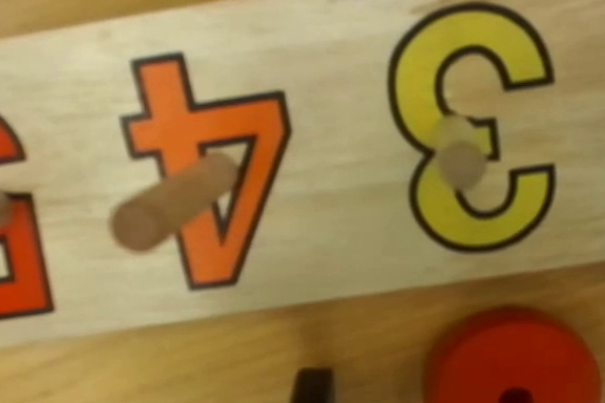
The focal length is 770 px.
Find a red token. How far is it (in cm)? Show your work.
Position in the image: (514, 373)
Opposite edges: (424, 392), (601, 392)
Apparent size = 601 - 424 = 177 px
Real size: about 3.6 cm
Depth = focal length * real size / apparent size = 770 * 3.6 / 177 = 15.7 cm
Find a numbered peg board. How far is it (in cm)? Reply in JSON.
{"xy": [546, 40], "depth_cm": 12.4}
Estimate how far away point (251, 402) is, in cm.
16.6
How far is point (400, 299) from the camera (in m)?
0.160
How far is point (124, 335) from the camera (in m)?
0.160
